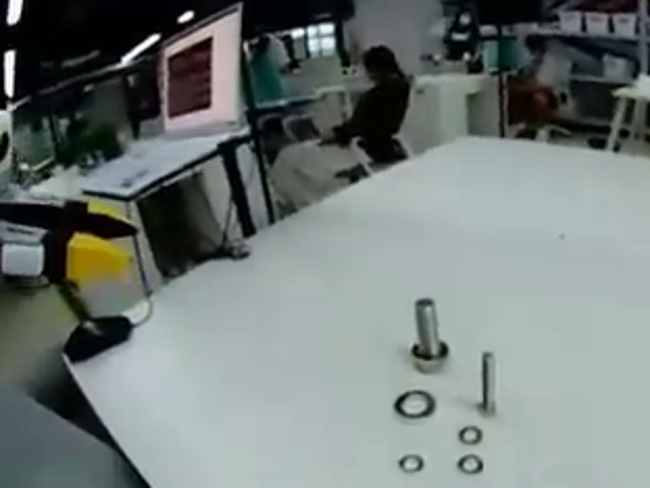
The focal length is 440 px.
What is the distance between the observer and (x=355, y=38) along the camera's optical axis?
21.721 feet

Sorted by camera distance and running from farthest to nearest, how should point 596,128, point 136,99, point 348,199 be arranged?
point 136,99
point 596,128
point 348,199

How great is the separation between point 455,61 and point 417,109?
4.717ft

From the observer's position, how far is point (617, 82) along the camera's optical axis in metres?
4.204

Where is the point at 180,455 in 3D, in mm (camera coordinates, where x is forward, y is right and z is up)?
(347, -138, -181)

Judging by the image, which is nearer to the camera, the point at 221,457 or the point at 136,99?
the point at 221,457

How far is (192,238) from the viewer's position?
2.421m

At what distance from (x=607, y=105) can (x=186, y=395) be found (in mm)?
5581

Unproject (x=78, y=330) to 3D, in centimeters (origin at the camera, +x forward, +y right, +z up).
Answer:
(56.8, -37.1, -11.0)

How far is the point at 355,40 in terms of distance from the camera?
21.726 feet

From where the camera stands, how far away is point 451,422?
0.321 meters

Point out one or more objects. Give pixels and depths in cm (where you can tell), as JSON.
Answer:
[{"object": "small metal ring washer", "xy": [413, 405]}, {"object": "upright threaded steel stud", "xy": [426, 332], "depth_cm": 37.4}]

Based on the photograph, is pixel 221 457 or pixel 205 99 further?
pixel 205 99

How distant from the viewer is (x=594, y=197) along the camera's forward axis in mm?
696

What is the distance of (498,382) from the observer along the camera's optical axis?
347mm

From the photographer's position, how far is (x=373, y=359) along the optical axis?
0.417 metres

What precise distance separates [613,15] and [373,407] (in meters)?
5.664

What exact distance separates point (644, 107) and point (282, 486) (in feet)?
16.765
